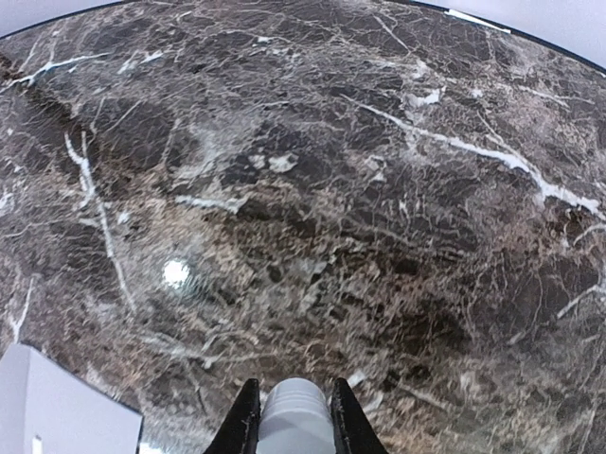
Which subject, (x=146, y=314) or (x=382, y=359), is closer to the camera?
(x=382, y=359)

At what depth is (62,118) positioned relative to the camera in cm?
22.8

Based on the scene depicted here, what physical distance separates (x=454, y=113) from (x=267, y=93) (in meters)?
0.125

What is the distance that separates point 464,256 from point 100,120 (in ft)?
0.900

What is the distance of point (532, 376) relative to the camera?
0.455 feet

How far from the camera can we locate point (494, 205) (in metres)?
0.167

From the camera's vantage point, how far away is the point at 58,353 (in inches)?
6.86

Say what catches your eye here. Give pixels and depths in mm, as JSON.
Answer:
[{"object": "small pale cylinder", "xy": [294, 418], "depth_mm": 74}]

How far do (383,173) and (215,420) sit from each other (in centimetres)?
16.9

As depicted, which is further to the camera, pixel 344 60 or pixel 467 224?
pixel 344 60

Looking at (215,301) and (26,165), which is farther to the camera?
(26,165)

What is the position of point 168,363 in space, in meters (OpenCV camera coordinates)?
(-0.072, 0.078, 0.166)

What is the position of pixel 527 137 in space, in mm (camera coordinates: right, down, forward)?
(159, -61, 175)

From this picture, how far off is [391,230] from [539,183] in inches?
4.30

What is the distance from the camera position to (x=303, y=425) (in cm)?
7.3

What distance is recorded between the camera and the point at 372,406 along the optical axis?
14.8 centimetres

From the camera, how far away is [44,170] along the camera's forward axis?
0.215m

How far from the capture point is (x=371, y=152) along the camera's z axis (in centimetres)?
18.4
